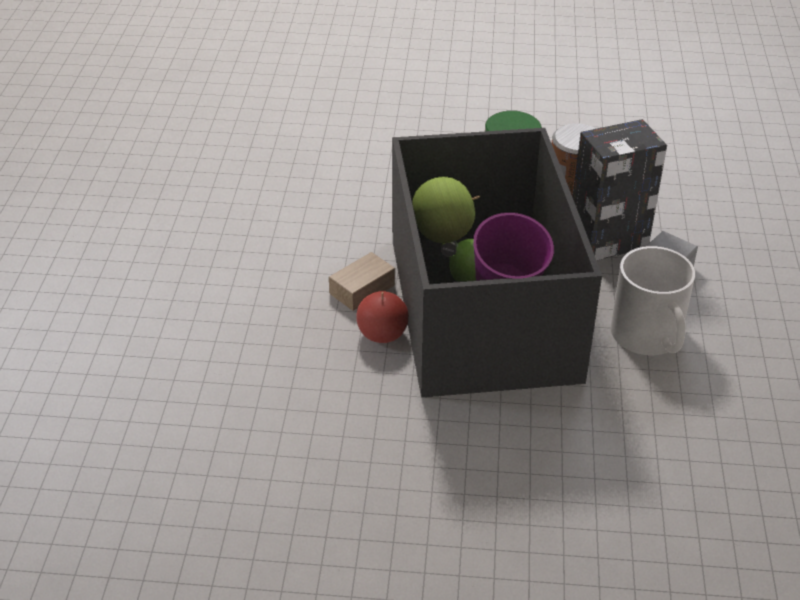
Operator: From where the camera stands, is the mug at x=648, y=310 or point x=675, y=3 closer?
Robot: The mug at x=648, y=310
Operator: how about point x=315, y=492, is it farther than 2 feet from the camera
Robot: Yes
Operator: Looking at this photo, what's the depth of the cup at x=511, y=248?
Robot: 4.6 feet
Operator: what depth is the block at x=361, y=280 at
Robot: 5.0 feet
